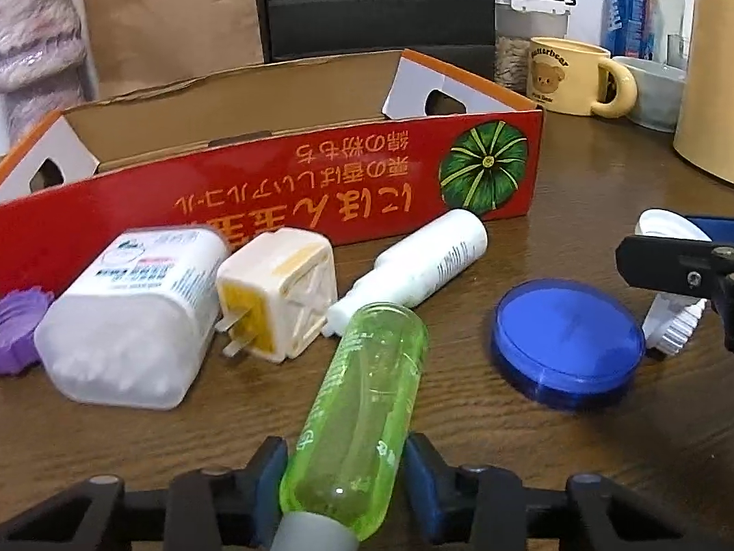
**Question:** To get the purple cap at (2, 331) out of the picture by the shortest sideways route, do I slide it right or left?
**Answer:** left

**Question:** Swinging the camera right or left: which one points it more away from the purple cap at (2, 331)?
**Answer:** right

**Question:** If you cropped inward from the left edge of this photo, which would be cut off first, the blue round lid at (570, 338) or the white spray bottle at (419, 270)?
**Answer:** the white spray bottle

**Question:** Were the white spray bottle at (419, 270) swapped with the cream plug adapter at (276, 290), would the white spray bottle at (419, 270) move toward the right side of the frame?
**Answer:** no

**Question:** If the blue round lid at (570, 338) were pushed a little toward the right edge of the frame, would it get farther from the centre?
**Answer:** yes

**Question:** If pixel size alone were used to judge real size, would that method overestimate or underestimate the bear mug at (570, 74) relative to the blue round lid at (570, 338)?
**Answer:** underestimate

